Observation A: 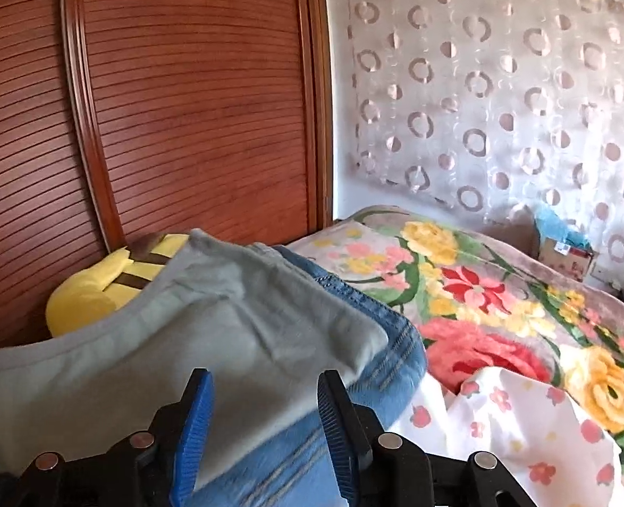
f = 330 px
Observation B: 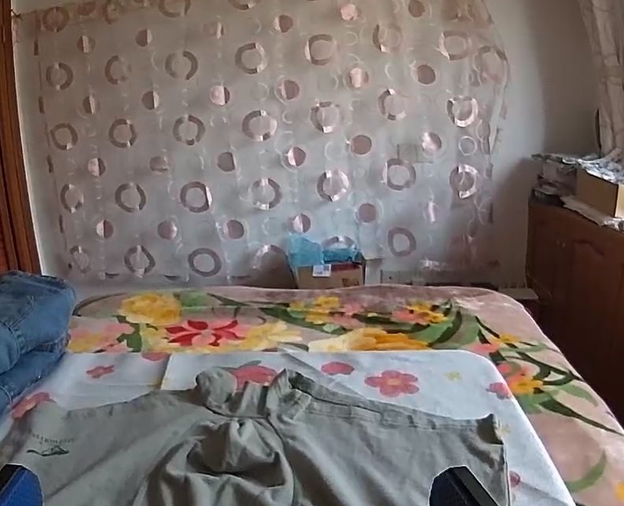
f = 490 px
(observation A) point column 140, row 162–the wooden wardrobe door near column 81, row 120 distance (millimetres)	164
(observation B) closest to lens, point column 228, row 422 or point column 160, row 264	point column 228, row 422
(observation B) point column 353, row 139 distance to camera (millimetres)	2054
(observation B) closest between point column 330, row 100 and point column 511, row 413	point column 511, row 413
